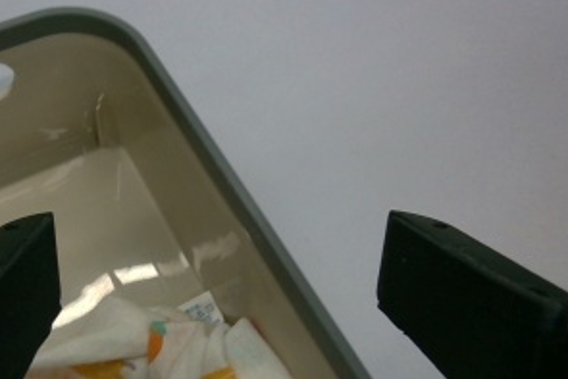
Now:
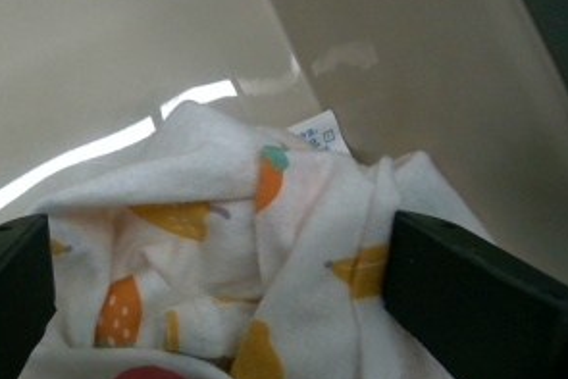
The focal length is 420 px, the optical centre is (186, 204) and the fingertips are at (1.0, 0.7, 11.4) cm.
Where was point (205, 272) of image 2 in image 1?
out of view
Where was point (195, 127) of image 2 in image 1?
[112, 312]
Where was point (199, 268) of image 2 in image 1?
out of view
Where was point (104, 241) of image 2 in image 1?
out of view
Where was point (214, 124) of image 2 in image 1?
[123, 309]
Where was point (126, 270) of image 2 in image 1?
out of view
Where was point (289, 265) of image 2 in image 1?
out of view
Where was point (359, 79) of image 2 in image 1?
[220, 267]
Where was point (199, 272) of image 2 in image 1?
out of view
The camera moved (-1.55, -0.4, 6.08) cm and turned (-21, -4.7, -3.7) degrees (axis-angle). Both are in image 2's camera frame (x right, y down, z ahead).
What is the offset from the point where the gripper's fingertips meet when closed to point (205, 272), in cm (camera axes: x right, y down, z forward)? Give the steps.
Same point in image 1: out of view, so can't triangulate
Depth ≈ 10.4 cm
Right of the camera = (x - centre x) * depth / focal length = (205 - 186) * 10.4 / 420 = 0.5 cm
Down from the camera = (y - centre y) * depth / focal length = (272 - 204) * 10.4 / 420 = 1.7 cm
From the fingertips = (right, down, depth) - fingertips = (0.5, 1.7, 10.4) - (1.0, 0.7, 11.4) = (-0.5, 1.0, -1.0) cm
If I closed now, would that point be between the fingertips? yes
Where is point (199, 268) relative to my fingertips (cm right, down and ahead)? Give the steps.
Same point in image 1: out of view, so can't triangulate
Depth ≈ 10.5 cm
Right of the camera = (x - centre x) * depth / focal length = (199 - 186) * 10.5 / 420 = 0.3 cm
Down from the camera = (y - centre y) * depth / focal length = (268 - 204) * 10.5 / 420 = 1.6 cm
From the fingertips = (right, down, depth) - fingertips = (0.3, 1.6, 10.5) - (1.0, 0.7, 11.4) = (-0.7, 0.9, -0.9) cm
If I closed now, would that point be between the fingertips? yes
